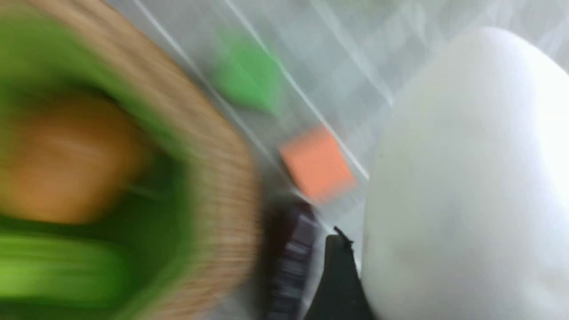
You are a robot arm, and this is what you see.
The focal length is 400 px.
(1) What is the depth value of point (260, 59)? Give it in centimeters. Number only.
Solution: 23.9
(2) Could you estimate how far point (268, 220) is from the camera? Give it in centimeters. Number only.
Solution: 27.4
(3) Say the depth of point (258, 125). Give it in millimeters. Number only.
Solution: 270
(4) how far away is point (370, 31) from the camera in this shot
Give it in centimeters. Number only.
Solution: 26.3
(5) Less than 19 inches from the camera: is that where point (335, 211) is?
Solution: Yep.
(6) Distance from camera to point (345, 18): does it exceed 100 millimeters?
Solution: Yep.
